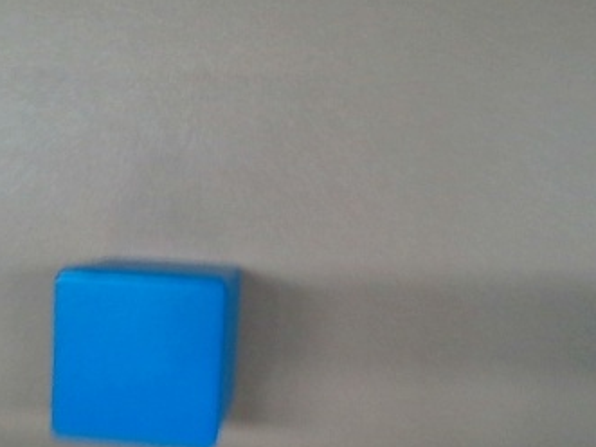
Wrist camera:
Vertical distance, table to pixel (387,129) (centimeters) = 0
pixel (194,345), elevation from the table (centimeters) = 5
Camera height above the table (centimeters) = 24
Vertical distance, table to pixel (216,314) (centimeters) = 5
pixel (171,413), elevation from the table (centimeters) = 5
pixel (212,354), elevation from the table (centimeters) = 5
